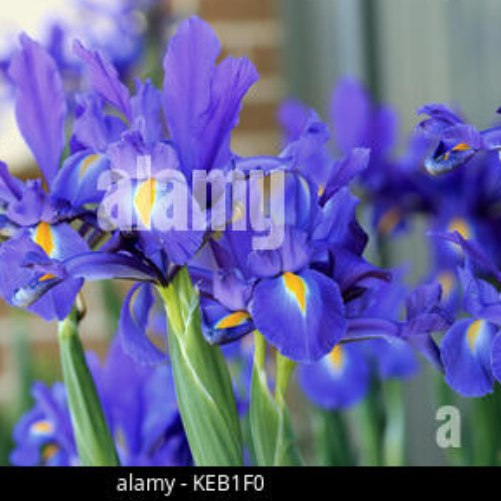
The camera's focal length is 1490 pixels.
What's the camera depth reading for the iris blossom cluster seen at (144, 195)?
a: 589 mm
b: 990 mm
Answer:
a
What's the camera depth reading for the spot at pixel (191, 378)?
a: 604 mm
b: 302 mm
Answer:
a
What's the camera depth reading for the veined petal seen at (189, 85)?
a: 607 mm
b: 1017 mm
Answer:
a
